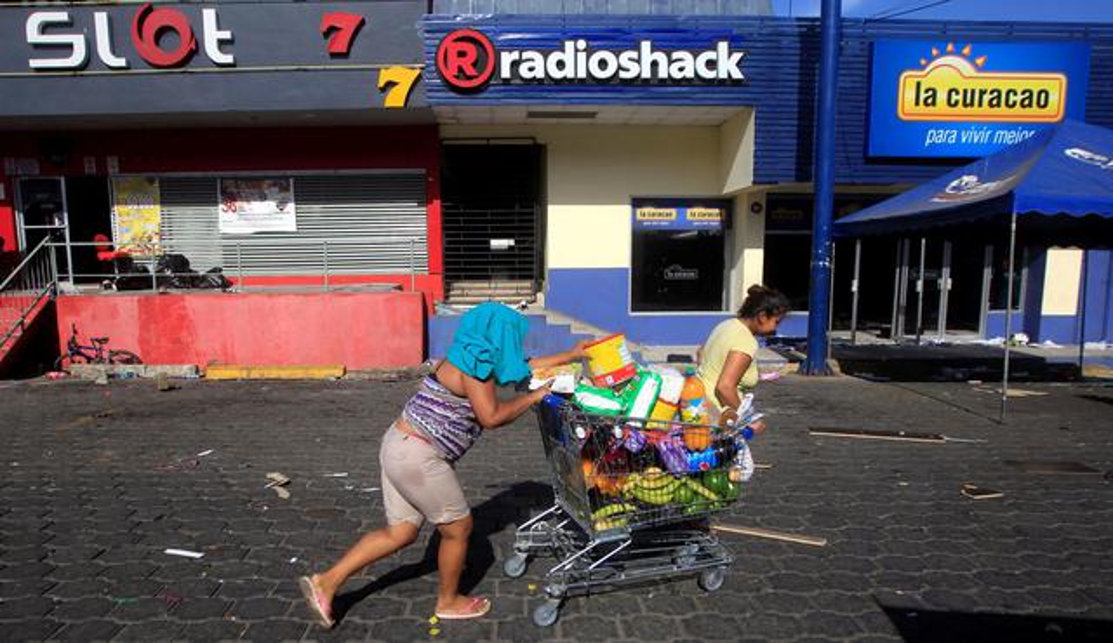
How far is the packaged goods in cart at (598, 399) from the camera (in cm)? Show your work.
Opposite edges: (573, 396), (622, 406)
Physical size: about 23.9 cm
Size in pixels = sqrt((622 - 573)^2 + (406 - 396)^2) = 50 px
Focal length: about 670 px
Distance = focal length * physical size / size in pixels = 670 * 23.9 / 50 = 320.3 cm
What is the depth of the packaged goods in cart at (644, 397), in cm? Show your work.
Opposite edges: (651, 369), (633, 419)
Physical size: about 25.5 cm
Size in pixels = sqrt((651 - 633)^2 + (419 - 369)^2) = 53 px
Distance = focal length * physical size / size in pixels = 670 * 25.5 / 53 = 322.4 cm
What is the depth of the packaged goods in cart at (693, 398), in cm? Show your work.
Opposite edges: (690, 373), (696, 423)
Physical size: about 25.9 cm
Size in pixels = sqrt((696 - 690)^2 + (423 - 373)^2) = 50 px
Distance = focal length * physical size / size in pixels = 670 * 25.9 / 50 = 347.1 cm
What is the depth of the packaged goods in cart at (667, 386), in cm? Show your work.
Opposite edges: (667, 365), (667, 402)
Physical size: about 18.2 cm
Size in pixels = 402 - 365 = 37 px
Distance = focal length * physical size / size in pixels = 670 * 18.2 / 37 = 329.6 cm
